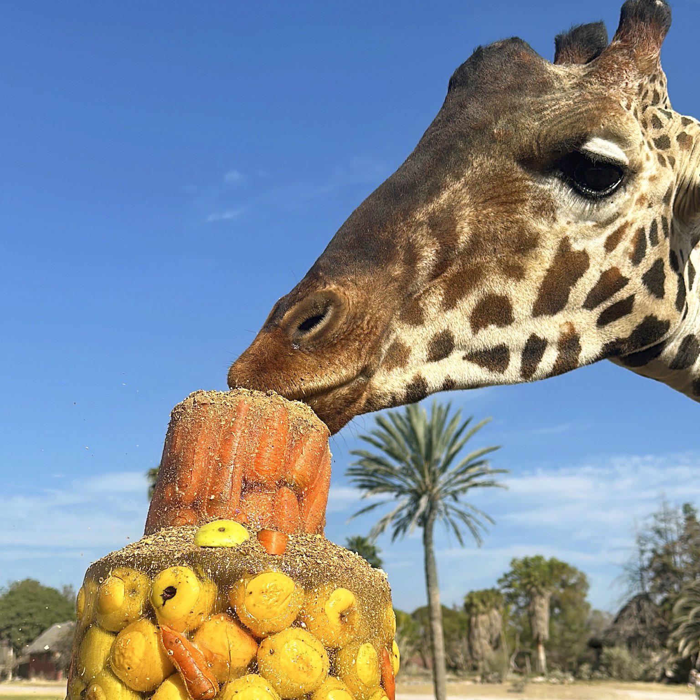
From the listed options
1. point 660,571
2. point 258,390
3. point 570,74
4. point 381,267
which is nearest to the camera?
point 258,390

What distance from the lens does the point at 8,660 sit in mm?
2293

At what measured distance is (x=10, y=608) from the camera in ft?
9.19

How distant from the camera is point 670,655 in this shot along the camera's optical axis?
33.2 meters

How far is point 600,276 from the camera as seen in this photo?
2.99 meters

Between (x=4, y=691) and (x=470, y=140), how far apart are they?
2986 millimetres

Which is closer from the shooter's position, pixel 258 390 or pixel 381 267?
pixel 258 390

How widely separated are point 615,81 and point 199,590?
2.76 meters

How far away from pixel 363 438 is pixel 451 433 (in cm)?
418

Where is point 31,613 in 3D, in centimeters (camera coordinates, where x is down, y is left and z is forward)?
(101, 122, 264)

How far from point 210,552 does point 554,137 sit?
2.22 meters

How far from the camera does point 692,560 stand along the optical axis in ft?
122

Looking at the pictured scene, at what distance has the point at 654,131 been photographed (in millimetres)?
3166

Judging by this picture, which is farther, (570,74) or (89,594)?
(570,74)

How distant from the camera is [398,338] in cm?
264

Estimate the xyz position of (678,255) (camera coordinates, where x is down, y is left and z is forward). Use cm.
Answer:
(-44, -153, 321)

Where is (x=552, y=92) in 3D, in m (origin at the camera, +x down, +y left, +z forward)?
(-1.10, -0.86, 2.96)

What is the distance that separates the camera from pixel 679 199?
3.18 meters

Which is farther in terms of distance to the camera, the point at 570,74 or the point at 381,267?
the point at 570,74

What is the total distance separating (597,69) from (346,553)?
2.49 metres

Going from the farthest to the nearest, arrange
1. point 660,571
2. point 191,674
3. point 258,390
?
point 660,571 → point 258,390 → point 191,674

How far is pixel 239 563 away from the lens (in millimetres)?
1350

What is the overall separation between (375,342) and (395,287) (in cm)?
25
